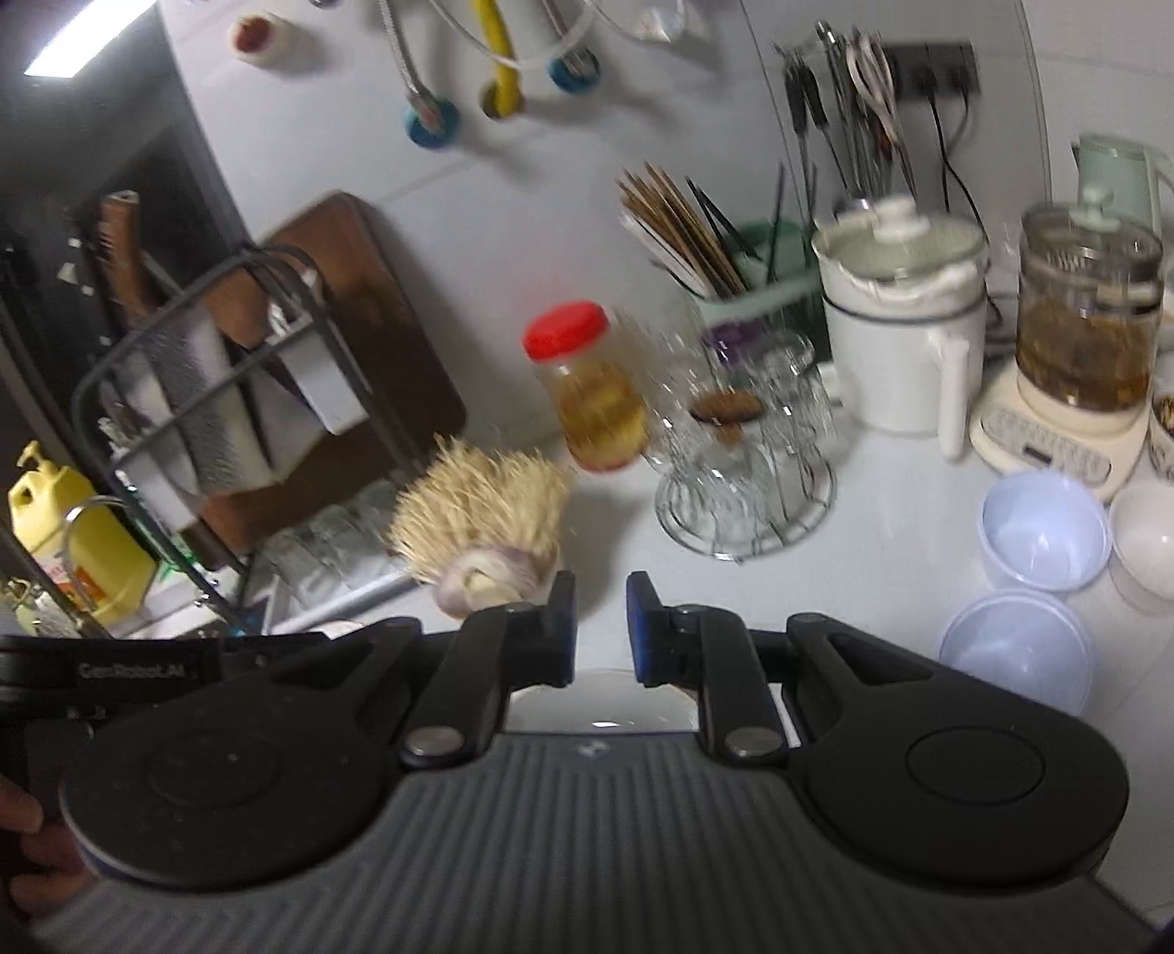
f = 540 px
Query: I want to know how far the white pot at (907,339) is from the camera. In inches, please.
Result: 15.9 inches from the camera.
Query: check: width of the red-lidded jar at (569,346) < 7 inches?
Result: yes
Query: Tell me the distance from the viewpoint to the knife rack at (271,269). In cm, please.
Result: Approximately 40.8 centimeters.
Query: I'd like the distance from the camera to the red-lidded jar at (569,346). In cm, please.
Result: Somewhere near 52.8 centimeters.
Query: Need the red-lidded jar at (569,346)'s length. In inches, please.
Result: That's around 7.4 inches.
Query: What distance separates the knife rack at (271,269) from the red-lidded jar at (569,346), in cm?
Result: About 30.0 centimeters, straight-line.
